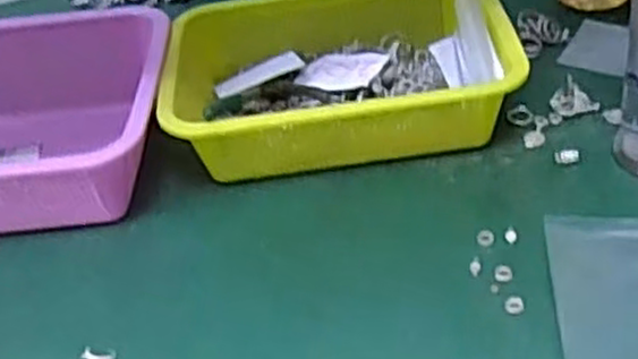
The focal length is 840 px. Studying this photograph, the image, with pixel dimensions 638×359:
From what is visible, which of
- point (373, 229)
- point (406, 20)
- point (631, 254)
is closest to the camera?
point (631, 254)

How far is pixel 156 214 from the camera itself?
0.629 m

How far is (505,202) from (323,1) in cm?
24.5

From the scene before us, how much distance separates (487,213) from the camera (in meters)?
0.579

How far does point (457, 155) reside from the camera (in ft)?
2.075

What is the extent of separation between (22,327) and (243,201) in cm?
17.7

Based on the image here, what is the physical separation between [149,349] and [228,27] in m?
0.304

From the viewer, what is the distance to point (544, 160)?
617 millimetres

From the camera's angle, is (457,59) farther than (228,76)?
No

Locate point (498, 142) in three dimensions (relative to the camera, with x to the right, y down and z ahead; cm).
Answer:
(13.7, -2.9, 63.9)

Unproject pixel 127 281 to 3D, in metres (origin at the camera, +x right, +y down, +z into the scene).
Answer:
(-0.129, 0.069, 0.574)

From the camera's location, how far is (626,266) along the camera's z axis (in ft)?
1.685

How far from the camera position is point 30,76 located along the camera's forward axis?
76.1 centimetres

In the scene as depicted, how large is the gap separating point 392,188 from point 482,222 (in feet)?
0.257

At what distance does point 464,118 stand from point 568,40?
0.639 feet

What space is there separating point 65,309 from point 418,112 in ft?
0.913

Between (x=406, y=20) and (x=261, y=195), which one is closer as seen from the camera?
(x=261, y=195)

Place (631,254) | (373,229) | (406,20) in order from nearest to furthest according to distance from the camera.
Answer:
1. (631,254)
2. (373,229)
3. (406,20)

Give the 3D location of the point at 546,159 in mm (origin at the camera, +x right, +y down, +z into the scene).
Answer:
(168, -15, 617)

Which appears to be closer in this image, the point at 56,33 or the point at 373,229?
the point at 373,229

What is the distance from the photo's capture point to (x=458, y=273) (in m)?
0.540

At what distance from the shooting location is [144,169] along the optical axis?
66.0 cm

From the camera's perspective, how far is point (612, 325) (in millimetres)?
468
